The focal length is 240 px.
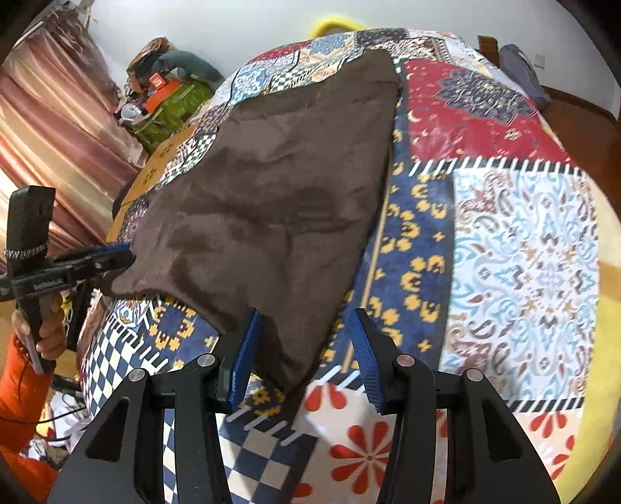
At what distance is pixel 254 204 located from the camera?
180 mm

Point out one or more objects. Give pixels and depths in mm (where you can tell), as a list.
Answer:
- yellow pillow (333, 23)
- green bag (170, 108): 1160 mm
- striped curtain (51, 128)
- orange sleeve (15, 383)

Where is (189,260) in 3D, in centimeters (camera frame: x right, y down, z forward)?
(-7.9, 0.2, 15.2)

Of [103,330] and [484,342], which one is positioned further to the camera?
[103,330]

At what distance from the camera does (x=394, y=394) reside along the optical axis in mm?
63

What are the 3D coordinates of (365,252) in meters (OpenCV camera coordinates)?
(0.037, -0.003, 0.142)

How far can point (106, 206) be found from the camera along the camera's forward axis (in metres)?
1.267

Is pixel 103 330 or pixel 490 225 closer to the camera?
pixel 490 225

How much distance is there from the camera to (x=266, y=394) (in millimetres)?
106

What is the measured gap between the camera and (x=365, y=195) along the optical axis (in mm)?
155

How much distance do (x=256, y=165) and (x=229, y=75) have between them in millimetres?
1723

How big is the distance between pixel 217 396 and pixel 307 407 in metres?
0.056

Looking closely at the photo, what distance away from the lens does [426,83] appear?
18.2cm

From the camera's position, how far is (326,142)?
0.610 feet

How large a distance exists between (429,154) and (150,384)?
209 mm

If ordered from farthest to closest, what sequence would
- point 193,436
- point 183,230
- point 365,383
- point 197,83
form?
1. point 197,83
2. point 183,230
3. point 365,383
4. point 193,436

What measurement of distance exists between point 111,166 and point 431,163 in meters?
1.985

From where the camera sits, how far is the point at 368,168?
0.529ft
